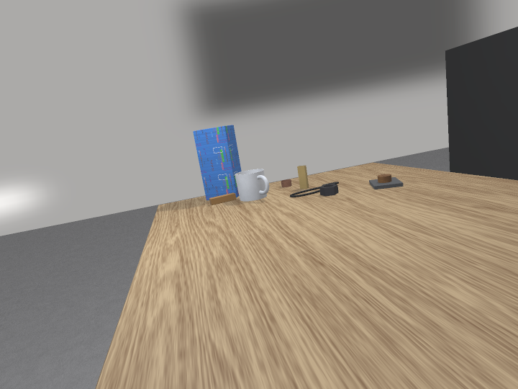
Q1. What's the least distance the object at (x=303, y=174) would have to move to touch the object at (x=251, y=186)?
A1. 94 mm

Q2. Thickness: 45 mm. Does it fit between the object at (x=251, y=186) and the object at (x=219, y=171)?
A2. Nope

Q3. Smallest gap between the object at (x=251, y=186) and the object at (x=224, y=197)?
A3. 11 mm

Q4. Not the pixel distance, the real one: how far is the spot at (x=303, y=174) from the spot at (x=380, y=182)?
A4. 204 mm

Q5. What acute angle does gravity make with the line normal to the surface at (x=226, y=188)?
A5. 90 degrees

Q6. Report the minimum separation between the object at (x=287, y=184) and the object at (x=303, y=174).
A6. 56 mm

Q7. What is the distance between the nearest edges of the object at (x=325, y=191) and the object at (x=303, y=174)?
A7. 86 mm

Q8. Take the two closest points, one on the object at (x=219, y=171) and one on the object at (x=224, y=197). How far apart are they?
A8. 13 mm

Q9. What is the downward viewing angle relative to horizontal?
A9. 12 degrees

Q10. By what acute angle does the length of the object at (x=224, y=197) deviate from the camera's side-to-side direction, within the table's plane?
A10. 22 degrees

